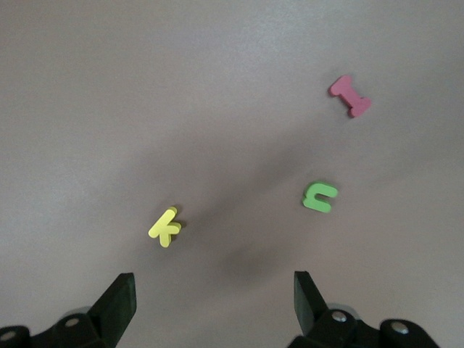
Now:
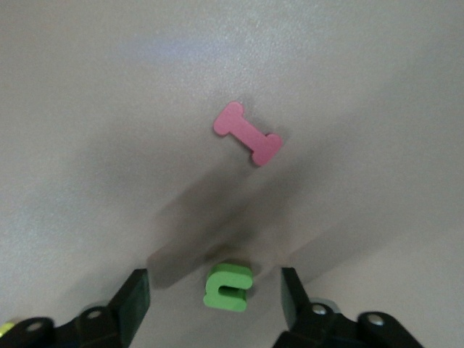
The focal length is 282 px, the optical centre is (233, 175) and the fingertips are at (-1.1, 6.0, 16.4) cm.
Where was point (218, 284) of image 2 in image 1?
[314, 192]
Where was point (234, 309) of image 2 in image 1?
[322, 210]
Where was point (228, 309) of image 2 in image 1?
[319, 210]
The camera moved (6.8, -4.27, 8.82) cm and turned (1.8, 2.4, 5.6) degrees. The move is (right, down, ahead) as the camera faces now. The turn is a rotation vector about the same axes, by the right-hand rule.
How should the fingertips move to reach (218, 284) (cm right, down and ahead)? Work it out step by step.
Match in image 1: (314, 192)
Lens distortion: small
Without the rotation = (314, 192) rotated by (-1.8, -2.4, -5.6) degrees = (303, 193)
Shift in y = 193 − 284 = -91 px
Pixels from centre = 193 − 175 = 18 px
Depth = (focal length × move down − pixels from centre × move ahead) ÷ shift = (282 × (-4.27) − 18 × 8.82) ÷ (-91) = (-1204.14 − 158.76) ÷ (-91) = -1362.9 ÷ (-91) = 15.0 cm
Right of the camera = (x − centre x) × depth ÷ focal length = (218 − 233) × 15.0 ÷ 282 = -0.8 cm
Down from the camera = (y − centre y) × depth ÷ focal length = (284 − 175) × 15.0 ÷ 282 = 5.8 cm
Offset = (right, down, depth) − fingertips = (-0.8, 5.8, 15.0) − (-1.1, 6.0, 16.4) = (0.3, -0.2, -1.4) cm
Would closing now pinch that exact spot? yes
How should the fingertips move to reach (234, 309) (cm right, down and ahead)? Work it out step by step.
Match in image 1: (322, 210)
Lens distortion: small
Without the rotation = (322, 210) rotated by (-1.8, -2.4, -5.6) degrees = (313, 210)
Shift in y = 210 − 309 = -99 px
Pixels from centre = 210 − 175 = 35 px
Depth = (focal length × move down − pixels from centre × move ahead) ÷ shift = (282 × (-4.27) − 35 × 8.82) ÷ (-99) = (-1204.14 − 308.7) ÷ (-99) = -1512.84 ÷ (-99) = 15.3 cm
Right of the camera = (x − centre x) × depth ÷ focal length = (234 − 233) × 15.3 ÷ 282 = 0.1 cm
Down from the camera = (y − centre y) × depth ÷ focal length = (309 − 175) × 15.3 ÷ 282 = 7.3 cm
Offset = (right, down, depth) − fingertips = (0.1, 7.3, 15.3) − (-1.1, 6.0, 16.4) = (1.2, 1.3, -1.1) cm
Would closing now pinch that exact spot? maybe
